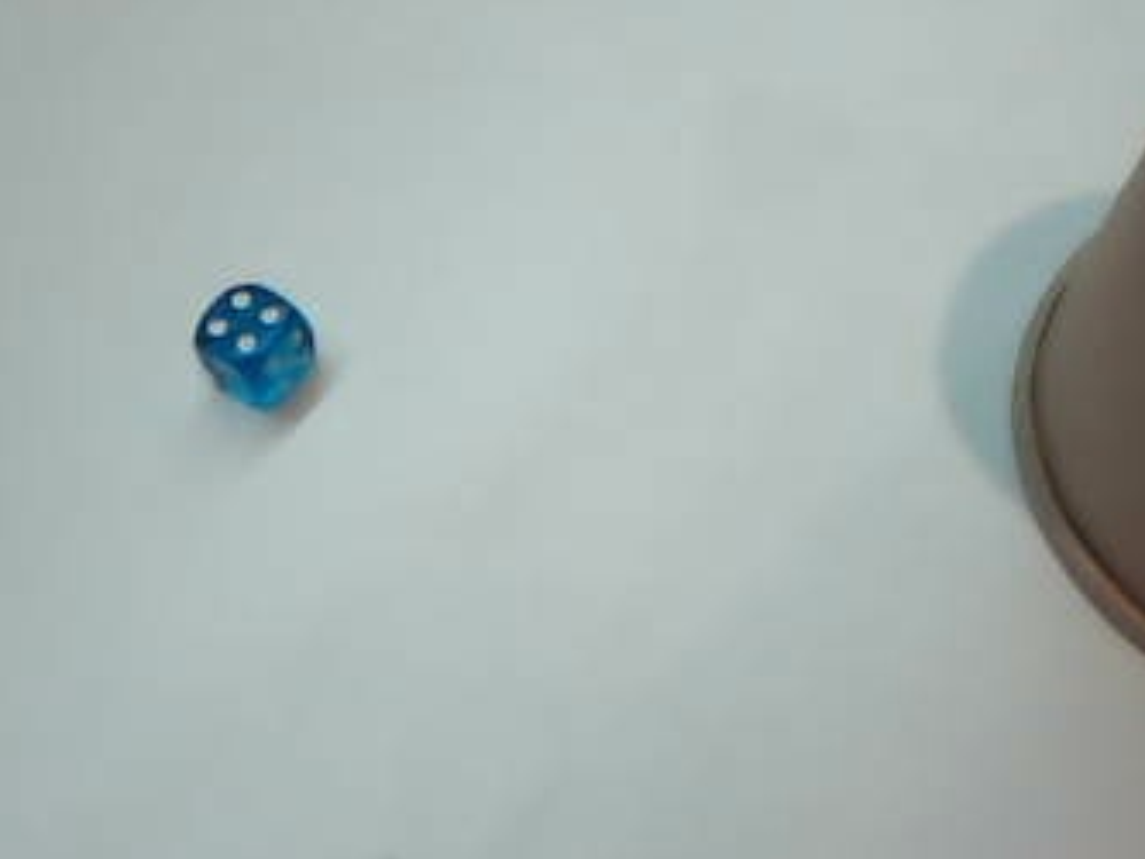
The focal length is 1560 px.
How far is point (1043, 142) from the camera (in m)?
0.22
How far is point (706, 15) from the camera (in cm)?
23.8
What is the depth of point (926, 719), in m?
0.18
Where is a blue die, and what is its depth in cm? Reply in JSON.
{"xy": [252, 338], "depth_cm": 20.0}
